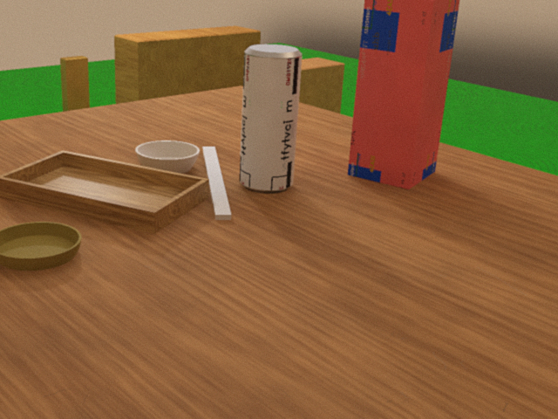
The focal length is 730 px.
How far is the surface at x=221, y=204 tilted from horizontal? 0 deg
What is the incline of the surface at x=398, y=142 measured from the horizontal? 90 deg
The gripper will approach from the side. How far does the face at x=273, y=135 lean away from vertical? 0 deg
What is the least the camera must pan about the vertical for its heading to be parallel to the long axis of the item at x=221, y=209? 10 deg
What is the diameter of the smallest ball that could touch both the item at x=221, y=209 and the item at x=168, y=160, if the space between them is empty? 1 cm
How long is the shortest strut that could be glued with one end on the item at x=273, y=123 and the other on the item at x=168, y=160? 5 cm
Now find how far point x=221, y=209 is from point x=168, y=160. 11 cm
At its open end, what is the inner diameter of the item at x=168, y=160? 6 cm
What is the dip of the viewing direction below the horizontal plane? 21 deg
